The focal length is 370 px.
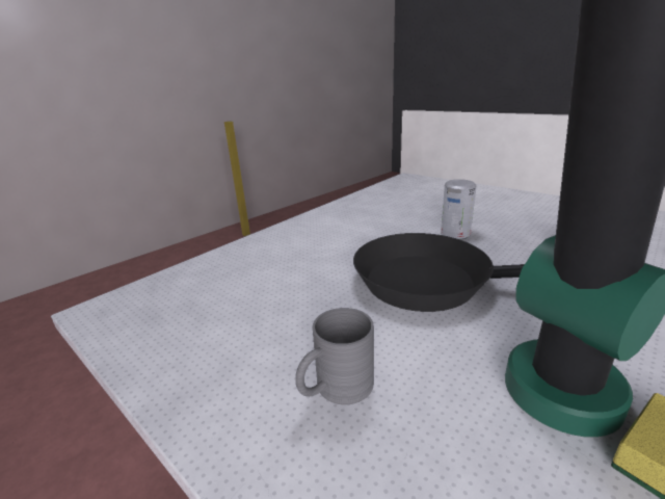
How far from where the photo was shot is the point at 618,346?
327 millimetres

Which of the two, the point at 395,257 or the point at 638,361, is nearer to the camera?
the point at 638,361

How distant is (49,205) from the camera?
2.105 m

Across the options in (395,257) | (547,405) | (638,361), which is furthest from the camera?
(395,257)

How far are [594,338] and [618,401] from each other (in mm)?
99

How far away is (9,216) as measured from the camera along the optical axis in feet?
6.554

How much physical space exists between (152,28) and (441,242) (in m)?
2.342

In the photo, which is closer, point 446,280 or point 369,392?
point 369,392

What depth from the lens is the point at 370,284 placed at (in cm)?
61.0

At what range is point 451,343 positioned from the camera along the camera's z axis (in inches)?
20.76

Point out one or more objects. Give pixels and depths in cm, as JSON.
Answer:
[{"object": "mug", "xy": [341, 362], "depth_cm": 41.2}, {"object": "can", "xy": [458, 208], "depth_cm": 80.2}, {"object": "pan", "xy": [426, 270], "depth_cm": 71.0}]

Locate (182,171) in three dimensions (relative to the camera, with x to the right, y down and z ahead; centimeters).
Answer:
(-103.3, -54.0, 257.9)

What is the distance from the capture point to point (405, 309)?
1.986 feet

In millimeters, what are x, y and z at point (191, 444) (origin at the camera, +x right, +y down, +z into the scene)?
(-151, 209, 402)

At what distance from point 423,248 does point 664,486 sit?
0.496 m

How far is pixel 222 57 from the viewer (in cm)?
256.0

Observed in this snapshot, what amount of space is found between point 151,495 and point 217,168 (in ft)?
7.065

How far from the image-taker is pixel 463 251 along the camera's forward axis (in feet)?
2.352
